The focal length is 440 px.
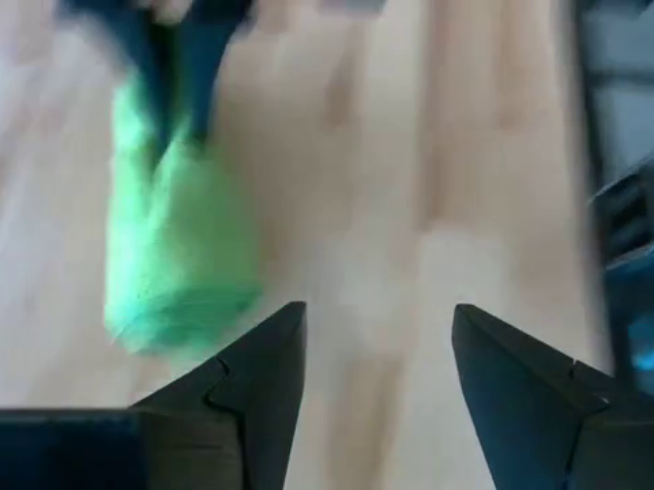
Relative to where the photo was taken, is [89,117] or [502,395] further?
[89,117]

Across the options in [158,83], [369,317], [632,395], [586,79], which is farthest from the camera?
[586,79]

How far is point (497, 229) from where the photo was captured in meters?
0.239

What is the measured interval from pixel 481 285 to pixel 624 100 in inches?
6.66

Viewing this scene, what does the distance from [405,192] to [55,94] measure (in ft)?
0.670

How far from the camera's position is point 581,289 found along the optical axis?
228mm

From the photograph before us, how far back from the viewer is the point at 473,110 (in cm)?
26.6

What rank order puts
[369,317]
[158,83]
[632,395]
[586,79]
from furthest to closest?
[586,79] > [369,317] > [158,83] > [632,395]

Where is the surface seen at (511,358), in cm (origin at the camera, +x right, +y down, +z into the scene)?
(3.2, 2.0, 7.6)

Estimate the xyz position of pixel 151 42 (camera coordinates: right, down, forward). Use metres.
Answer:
(-0.065, -0.075, 0.166)

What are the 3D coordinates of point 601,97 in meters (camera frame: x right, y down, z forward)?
(0.178, -0.096, 0.276)

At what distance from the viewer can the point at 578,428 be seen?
59 mm

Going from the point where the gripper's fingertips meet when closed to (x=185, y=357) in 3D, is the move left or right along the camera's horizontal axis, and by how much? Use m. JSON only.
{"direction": "left", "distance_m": 0.081}

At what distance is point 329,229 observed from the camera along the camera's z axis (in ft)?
0.766

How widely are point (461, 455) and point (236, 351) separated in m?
0.162

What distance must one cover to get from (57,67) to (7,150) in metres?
0.058

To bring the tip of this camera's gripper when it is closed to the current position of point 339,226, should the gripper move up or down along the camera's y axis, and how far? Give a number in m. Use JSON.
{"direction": "up", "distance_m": 0.030}

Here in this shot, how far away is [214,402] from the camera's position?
0.061 metres

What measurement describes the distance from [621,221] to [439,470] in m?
0.148

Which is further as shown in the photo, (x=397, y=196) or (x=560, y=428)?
(x=397, y=196)

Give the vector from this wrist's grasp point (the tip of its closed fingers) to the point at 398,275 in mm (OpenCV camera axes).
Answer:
(22, -4, 118)

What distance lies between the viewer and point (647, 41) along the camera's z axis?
29.6 cm

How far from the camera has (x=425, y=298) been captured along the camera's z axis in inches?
8.76

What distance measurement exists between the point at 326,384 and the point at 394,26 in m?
0.227

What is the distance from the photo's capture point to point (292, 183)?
24.2 cm

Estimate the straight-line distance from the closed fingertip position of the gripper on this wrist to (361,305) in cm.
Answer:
11.2

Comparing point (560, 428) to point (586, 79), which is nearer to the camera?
point (560, 428)
